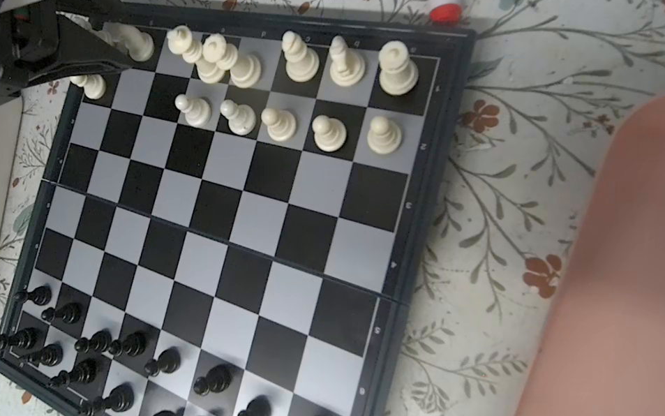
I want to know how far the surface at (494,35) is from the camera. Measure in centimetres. 25.5
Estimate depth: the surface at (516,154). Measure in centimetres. 24.6
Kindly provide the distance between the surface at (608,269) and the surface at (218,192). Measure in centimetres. 18.4
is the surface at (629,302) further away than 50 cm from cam No
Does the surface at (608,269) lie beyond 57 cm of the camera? No
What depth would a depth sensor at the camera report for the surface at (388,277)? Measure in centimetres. 23.2
